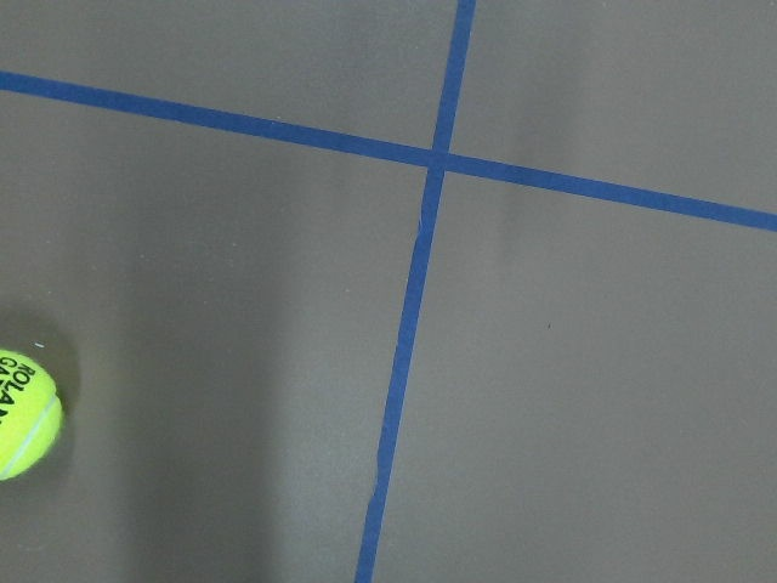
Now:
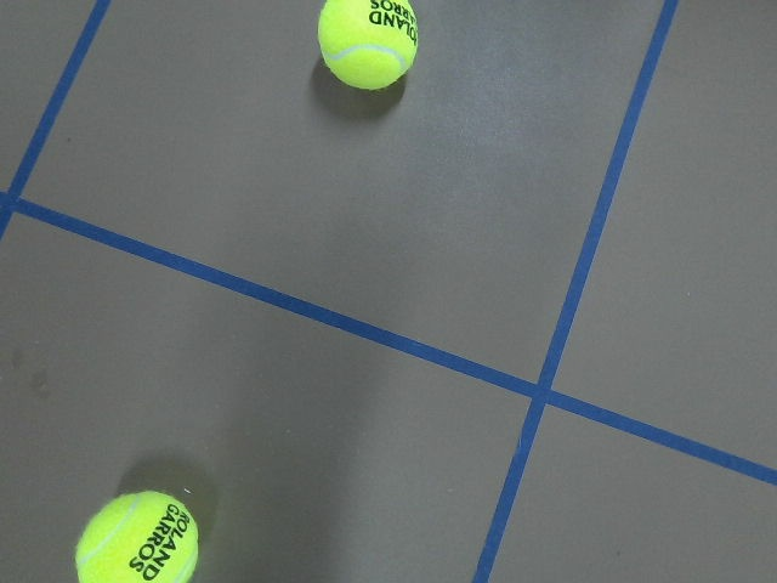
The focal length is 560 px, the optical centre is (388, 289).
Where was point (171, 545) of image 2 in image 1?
[7, 400]
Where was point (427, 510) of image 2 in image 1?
[326, 317]
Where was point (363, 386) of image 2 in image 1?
[222, 188]
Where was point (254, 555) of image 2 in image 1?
[136, 401]
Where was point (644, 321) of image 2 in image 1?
[551, 50]
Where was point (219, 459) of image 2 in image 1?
[68, 303]
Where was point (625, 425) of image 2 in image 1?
[541, 181]
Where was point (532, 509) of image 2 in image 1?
[445, 294]
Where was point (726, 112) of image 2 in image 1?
out of view
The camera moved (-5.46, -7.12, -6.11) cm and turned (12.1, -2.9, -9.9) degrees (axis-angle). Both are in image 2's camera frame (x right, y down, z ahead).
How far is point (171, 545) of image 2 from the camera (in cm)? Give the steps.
In image 1: (7, 400)
Lens distortion: small
Corrected for the turn = (7, 400) rotated by (-12.1, 2.9, 9.9) degrees = (5, 455)
Disparity in x = 5 - 171 = -166 px
Pixels from centre = 5 - 388 = -383 px
Depth = (focal length * move right - pixels from centre * move ahead) / disparity = (560 * (-5.46) - (-383) * (-6.11)) / (-166) = (-3057.6 - 2340.13) / (-166) = -5397.73 / (-166) = 32.5 cm
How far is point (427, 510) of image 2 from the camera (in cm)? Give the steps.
In image 1: (326, 317)
Lens distortion: small
Corrected for the turn = (326, 317) rotated by (-12.1, 2.9, 9.9) degrees = (339, 429)
Disparity in x = 339 - 427 = -88 px
Pixels from centre = 339 - 388 = -49 px
Depth = (focal length * move right - pixels from centre * move ahead) / disparity = (560 * (-5.46) - (-49) * (-6.11)) / (-88) = (-3057.6 - 299.39) / (-88) = -3356.99 / (-88) = 38.1 cm
